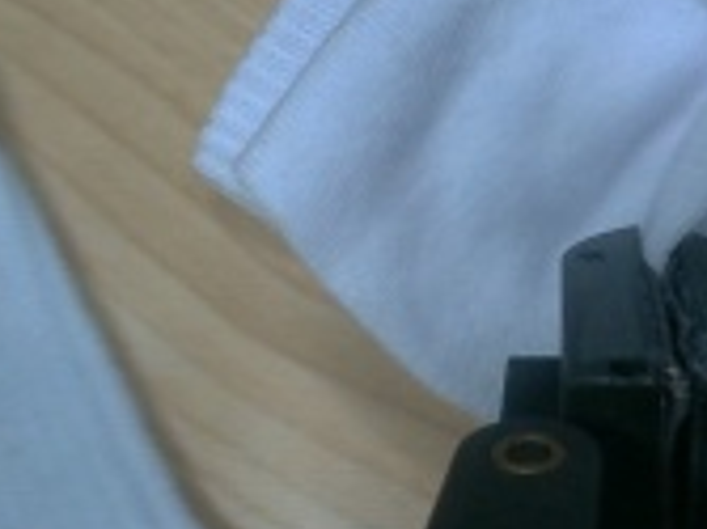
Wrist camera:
- nearer of the point at (590,344) and the point at (323,129): the point at (590,344)
- range to the point at (23,120): 15.3 cm
- the point at (268,501) distance from viewpoint: 12.2 cm
- viewer distance to the point at (129,454): 12.7 cm
- the point at (552,454) depth value: 7.0 cm
- point-to-point distance the point at (129,454)–the point at (412,40): 6.4 cm
- lens-to-point at (412,40) distance: 11.0 cm
- distance the point at (323,129) to the point at (552,454): 5.3 cm
